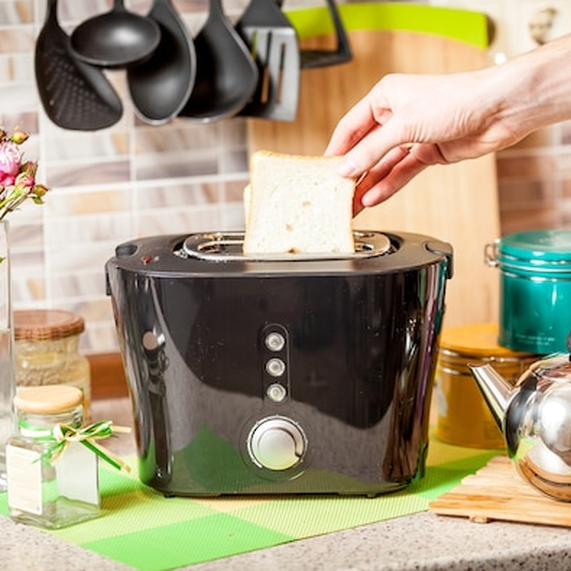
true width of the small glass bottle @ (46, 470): 0.07 m
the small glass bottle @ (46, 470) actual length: 0.12 m
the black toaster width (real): 0.26 m
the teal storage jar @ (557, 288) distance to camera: 1.97 m
